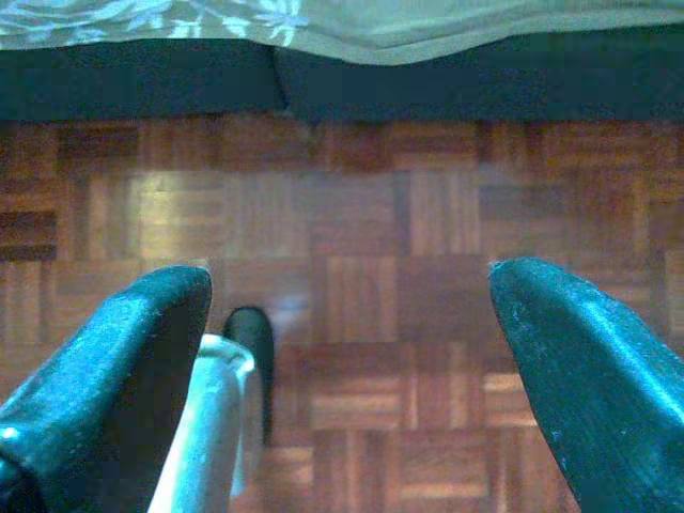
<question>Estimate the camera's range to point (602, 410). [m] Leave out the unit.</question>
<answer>0.065</answer>
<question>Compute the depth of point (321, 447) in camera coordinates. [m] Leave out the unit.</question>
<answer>0.664</answer>
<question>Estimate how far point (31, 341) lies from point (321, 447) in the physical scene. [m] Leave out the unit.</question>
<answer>0.466</answer>
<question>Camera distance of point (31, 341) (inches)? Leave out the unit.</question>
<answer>25.5</answer>
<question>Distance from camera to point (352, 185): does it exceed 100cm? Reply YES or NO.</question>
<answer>NO.</answer>
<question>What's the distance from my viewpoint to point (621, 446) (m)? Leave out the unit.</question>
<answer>0.062</answer>
